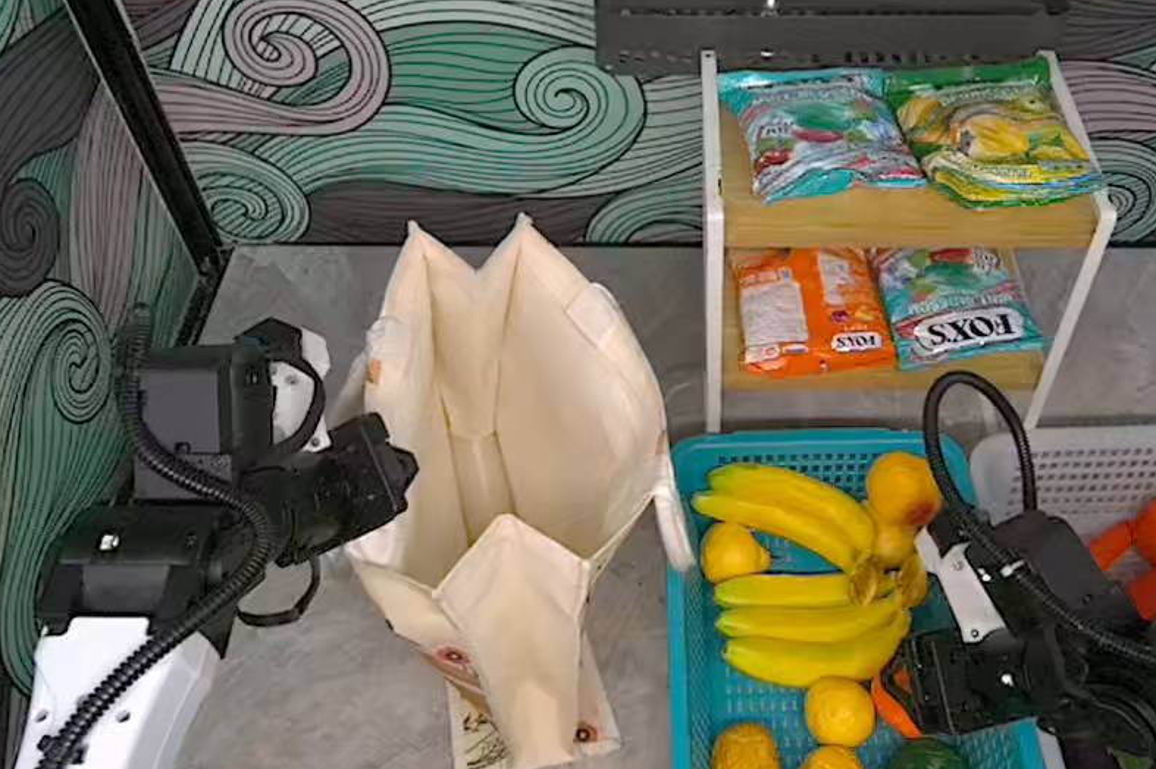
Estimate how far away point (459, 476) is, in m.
0.98
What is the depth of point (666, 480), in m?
0.73
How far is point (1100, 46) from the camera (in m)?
1.07
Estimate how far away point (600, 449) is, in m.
0.84
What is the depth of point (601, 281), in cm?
81.8
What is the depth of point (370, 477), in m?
0.65
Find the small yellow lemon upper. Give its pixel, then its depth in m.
(729, 552), 0.939 m
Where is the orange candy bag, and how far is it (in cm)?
(801, 310), 93.3 cm
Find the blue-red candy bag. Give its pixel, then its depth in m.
(802, 134), 0.793 m
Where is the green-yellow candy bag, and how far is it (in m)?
(989, 138), 0.792 m
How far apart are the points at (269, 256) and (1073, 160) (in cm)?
87.5
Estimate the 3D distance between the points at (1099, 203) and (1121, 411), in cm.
39.8
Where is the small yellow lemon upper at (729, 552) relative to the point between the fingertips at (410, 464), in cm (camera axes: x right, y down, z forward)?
23.6, 10.0, 18.6
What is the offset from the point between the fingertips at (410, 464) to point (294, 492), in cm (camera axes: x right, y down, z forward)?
-3.1, -0.2, -14.6
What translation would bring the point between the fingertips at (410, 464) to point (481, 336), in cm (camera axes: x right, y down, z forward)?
2.9, -9.0, 12.1
